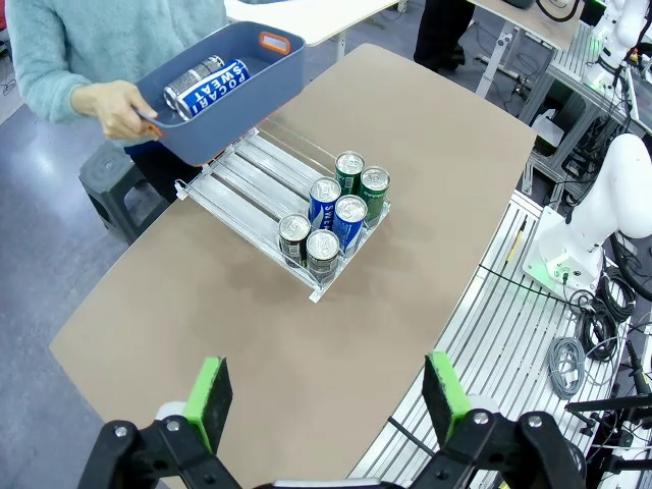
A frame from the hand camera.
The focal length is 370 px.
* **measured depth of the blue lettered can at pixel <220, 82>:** 60.7 centimeters
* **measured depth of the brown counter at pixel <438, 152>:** 83.2 centimeters
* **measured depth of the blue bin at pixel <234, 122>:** 59.2 centimeters
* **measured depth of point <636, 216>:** 51.8 centimeters
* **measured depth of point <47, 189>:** 174.2 centimeters
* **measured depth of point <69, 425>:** 120.9 centimeters
